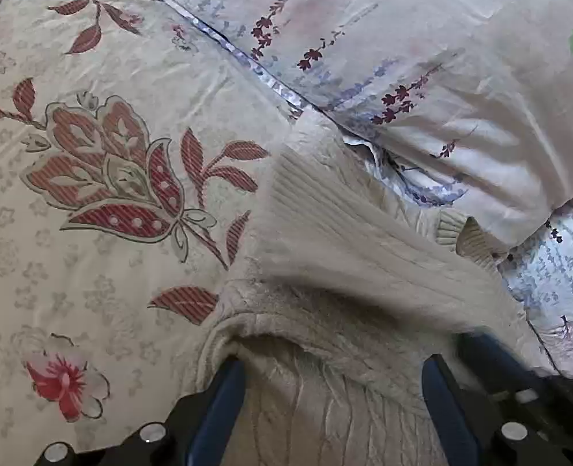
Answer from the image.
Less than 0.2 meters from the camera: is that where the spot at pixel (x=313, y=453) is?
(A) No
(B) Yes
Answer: B
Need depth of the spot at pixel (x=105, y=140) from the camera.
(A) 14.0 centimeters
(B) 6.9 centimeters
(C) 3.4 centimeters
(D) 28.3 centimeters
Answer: A
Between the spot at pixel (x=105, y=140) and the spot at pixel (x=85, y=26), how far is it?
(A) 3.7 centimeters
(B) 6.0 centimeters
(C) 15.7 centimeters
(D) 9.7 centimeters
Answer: D
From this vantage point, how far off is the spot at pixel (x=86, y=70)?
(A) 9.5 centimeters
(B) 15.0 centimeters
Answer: B
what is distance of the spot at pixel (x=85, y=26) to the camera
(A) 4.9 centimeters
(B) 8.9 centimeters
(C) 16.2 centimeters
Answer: C
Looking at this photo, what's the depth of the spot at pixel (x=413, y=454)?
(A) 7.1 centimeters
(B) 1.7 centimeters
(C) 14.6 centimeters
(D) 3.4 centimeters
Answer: C
